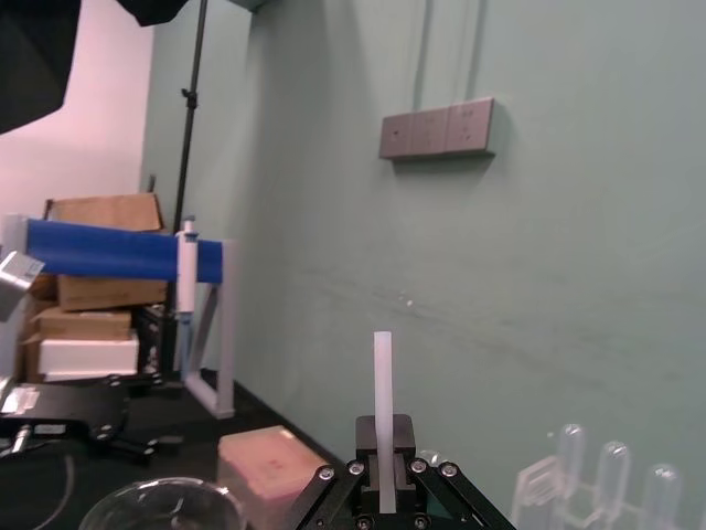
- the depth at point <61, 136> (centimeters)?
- Close to 222 cm.
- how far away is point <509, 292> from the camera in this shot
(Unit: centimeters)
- About 72 cm.
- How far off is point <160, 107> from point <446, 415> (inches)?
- roughly 86 in
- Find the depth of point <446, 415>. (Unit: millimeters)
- It's roughly 797 mm from the lens.
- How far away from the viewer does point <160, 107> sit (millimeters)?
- About 2256 mm from the camera.
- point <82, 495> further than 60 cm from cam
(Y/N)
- N
